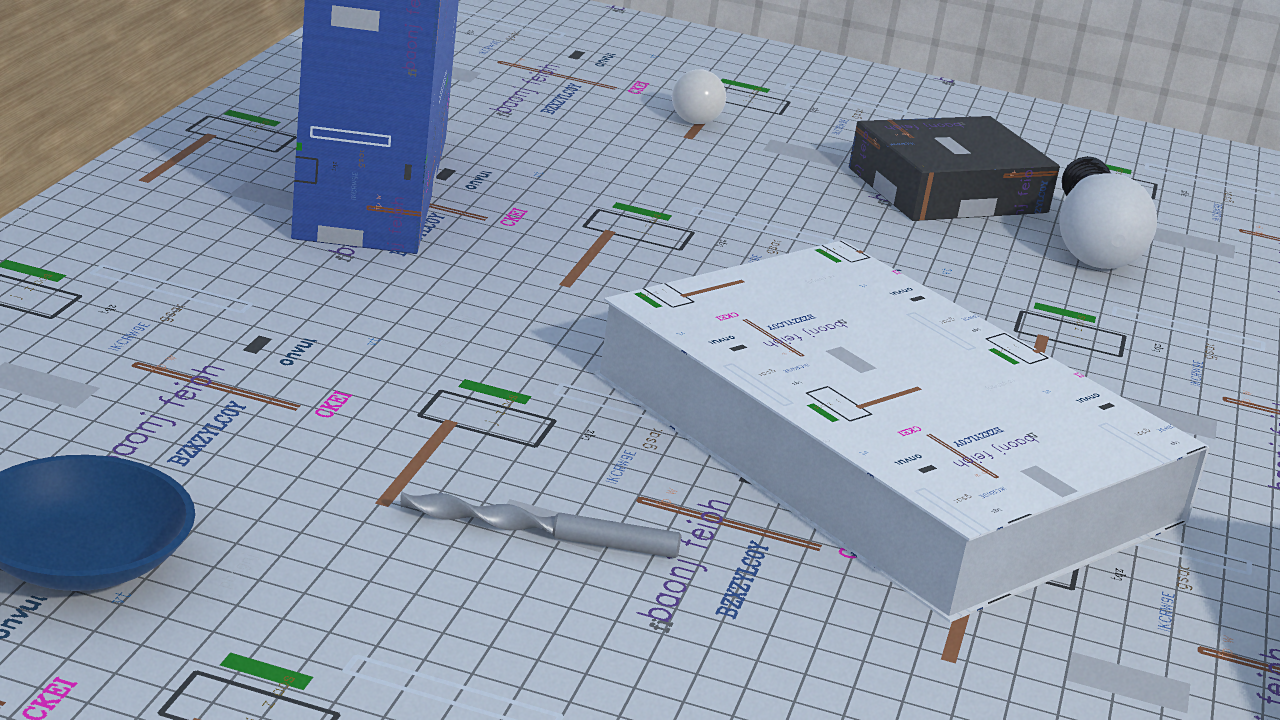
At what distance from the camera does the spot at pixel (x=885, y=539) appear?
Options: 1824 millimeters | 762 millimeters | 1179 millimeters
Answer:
762 millimeters
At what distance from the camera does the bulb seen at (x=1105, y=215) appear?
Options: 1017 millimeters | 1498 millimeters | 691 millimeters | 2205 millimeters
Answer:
1017 millimeters
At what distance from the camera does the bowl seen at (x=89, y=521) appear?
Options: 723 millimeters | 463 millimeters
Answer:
723 millimeters
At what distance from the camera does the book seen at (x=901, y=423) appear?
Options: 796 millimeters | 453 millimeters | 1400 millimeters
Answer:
796 millimeters
